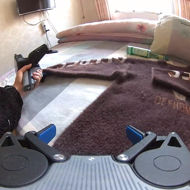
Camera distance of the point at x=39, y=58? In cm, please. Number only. 37.2
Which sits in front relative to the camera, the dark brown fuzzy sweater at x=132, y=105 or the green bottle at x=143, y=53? dark brown fuzzy sweater
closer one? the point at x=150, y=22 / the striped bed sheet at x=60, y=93 striped bed sheet at x=60, y=93
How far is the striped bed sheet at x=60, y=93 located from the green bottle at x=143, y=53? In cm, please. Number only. 47.7
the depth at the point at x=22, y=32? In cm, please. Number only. 124.7
